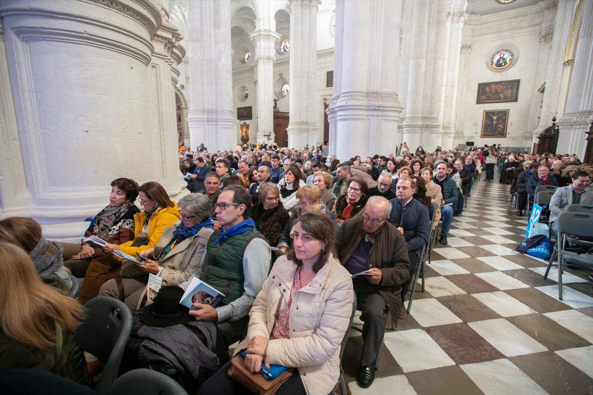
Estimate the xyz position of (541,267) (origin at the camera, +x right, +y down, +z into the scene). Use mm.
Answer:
(3755, 1073, 4301)

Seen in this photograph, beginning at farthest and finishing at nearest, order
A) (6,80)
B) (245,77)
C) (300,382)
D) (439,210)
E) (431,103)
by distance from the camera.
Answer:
(245,77)
(431,103)
(439,210)
(6,80)
(300,382)

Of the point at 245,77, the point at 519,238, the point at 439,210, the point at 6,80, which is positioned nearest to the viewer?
the point at 6,80

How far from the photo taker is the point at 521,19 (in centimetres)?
2159

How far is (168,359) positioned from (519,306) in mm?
3726

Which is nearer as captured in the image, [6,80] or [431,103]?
[6,80]

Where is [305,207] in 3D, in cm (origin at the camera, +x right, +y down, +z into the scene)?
(10, 11, 306)

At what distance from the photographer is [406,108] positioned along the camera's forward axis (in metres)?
15.4

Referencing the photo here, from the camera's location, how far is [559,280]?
338cm

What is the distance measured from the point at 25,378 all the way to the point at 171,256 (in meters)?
1.67

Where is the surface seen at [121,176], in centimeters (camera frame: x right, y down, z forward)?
(-185, -22, 297)

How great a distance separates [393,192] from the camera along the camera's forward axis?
177 inches

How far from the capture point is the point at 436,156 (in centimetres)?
1180

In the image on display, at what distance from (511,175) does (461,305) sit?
9.14 metres

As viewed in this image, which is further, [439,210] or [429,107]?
[429,107]

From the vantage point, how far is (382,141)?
9289 millimetres

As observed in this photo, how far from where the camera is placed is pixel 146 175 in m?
3.29

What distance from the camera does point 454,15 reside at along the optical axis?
1805cm

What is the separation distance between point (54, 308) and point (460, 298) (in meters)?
3.85

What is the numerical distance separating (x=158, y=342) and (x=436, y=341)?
2.43m

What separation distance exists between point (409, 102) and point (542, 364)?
1400cm

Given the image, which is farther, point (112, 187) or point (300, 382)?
point (112, 187)

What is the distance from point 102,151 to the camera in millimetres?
2809
